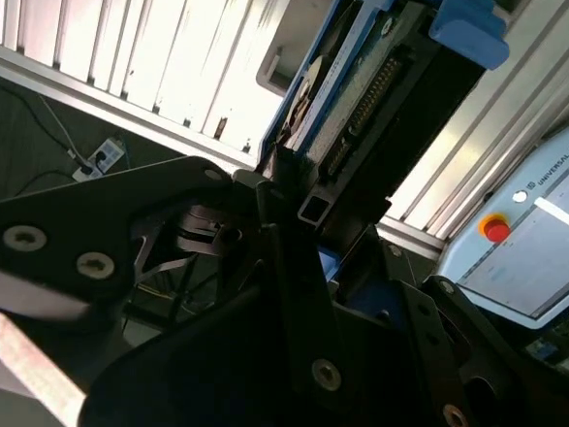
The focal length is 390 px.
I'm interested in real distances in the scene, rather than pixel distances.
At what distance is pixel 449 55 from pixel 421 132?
2.0 cm

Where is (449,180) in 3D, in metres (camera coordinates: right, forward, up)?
(0.220, 0.509, 0.045)

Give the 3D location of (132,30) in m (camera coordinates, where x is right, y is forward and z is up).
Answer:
(-0.169, 0.425, 0.204)

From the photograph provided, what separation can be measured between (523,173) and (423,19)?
1.488ft

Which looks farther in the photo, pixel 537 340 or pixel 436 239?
pixel 537 340

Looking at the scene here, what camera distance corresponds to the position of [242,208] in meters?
0.113

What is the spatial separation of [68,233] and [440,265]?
551 mm

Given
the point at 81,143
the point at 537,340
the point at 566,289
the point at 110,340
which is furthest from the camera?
the point at 537,340

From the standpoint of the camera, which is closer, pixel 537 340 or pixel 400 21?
pixel 400 21

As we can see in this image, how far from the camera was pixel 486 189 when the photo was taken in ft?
1.689

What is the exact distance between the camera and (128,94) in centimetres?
46.6

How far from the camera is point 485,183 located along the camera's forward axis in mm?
510

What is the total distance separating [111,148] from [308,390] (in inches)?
58.51

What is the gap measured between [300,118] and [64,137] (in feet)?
4.847

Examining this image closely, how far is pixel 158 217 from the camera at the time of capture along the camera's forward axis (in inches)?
3.59

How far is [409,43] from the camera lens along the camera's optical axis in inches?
3.66

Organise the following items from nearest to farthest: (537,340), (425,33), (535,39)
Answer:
(425,33), (535,39), (537,340)

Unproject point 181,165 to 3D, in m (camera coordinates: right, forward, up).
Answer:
(-0.028, 0.106, 0.013)

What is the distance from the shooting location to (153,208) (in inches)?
3.49

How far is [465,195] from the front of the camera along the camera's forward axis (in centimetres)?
52.1

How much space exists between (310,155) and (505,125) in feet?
1.428

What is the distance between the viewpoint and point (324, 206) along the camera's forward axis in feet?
0.376

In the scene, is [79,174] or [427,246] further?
[79,174]
